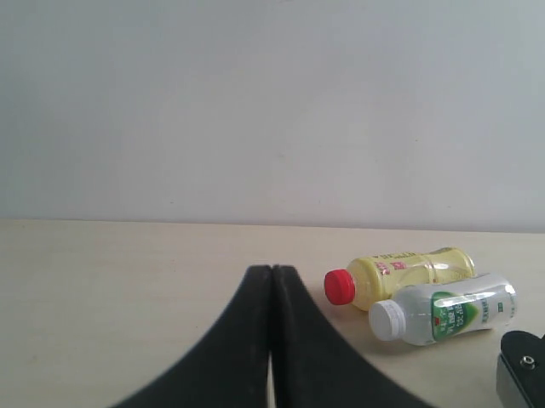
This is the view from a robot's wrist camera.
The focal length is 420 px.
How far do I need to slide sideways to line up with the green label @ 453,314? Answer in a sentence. The arm's lateral step to align the jaws with the green label @ 453,314 is 19 centimetres right.
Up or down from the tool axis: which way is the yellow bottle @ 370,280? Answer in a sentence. In gripper coordinates, the vertical direction toward the yellow bottle @ 370,280 is down.
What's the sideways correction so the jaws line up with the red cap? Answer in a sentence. The lateral move that lines the hand up with the red cap is 8 centimetres right.
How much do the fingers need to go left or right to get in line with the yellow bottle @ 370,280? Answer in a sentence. I need to move sideways to line up with the yellow bottle @ 370,280, and the move is 11 centimetres right.
